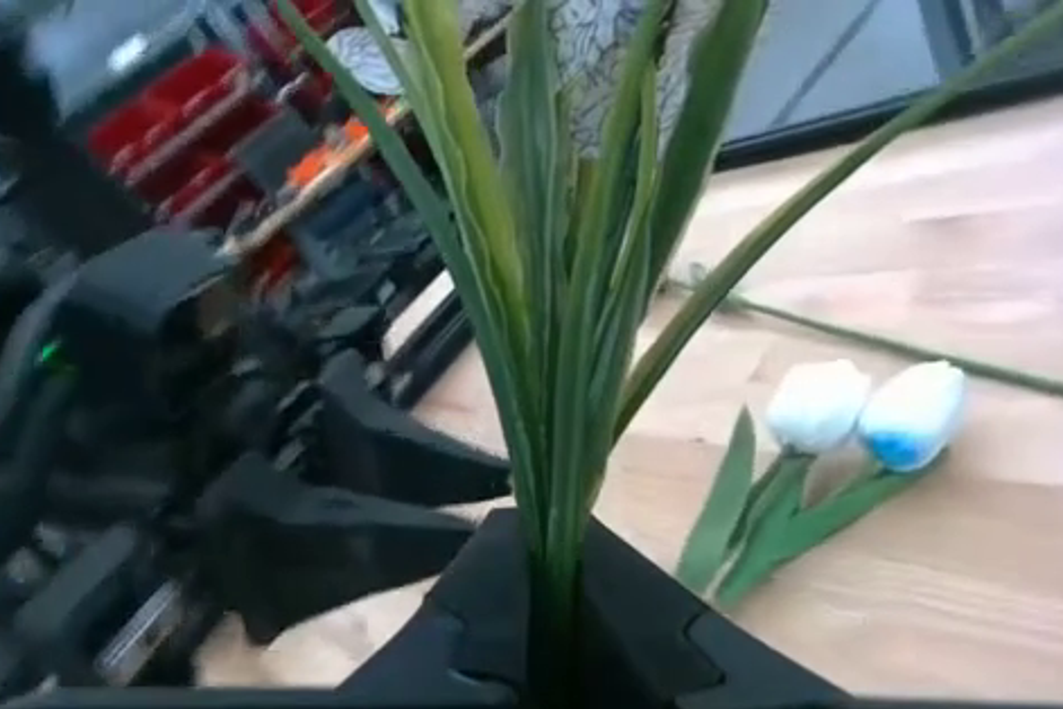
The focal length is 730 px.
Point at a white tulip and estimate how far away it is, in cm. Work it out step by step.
Pixel: (910, 418)
Opposite edges: (873, 456), (960, 370)
Size in pixels = √((960 - 873)² + (456 - 370)²) = 122 px
True size ≈ 4.7 cm
Distance from the camera = focal length · true size / size in pixels = 730 · 4.7 / 122 = 28.1 cm
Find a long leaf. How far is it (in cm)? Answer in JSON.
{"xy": [709, 540], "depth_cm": 32.5}
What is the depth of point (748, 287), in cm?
48.4
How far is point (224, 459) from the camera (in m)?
0.23
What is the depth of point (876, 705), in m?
0.04
